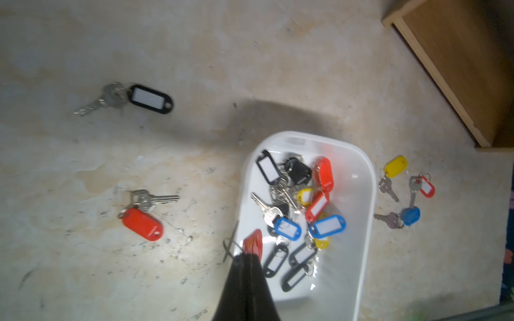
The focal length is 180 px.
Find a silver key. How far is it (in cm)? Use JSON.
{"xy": [386, 184], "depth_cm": 30.2}
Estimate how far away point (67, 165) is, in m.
0.187
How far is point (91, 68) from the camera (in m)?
0.190
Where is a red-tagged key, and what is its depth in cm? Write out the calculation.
Location: (138, 221)
Opposite edges: (124, 212), (161, 235)
Apparent span = sqrt((161 - 124)^2 + (235 - 212)^2) = 44 px
Actual span ≈ 4.7 cm
Distance = focal length * actual span / apparent span = 180 * 4.7 / 44 = 19.2 cm
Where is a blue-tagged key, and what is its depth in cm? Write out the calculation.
Location: (331, 225)
Opposite edges: (310, 233), (345, 220)
Apparent span = sqrt((345 - 310)^2 + (233 - 220)^2) = 37 px
Actual span ≈ 5.0 cm
Distance = focal length * actual span / apparent span = 180 * 5.0 / 37 = 24.3 cm
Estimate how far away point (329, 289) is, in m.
0.259
